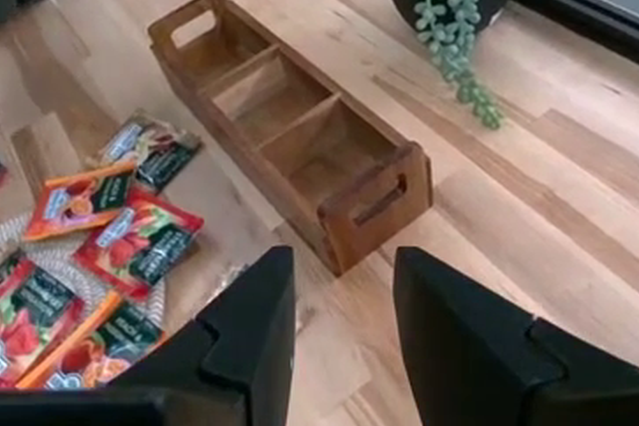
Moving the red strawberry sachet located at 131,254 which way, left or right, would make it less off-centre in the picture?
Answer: Right
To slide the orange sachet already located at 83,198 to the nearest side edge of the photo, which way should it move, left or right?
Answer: Left
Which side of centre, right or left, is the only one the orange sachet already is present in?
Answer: Left
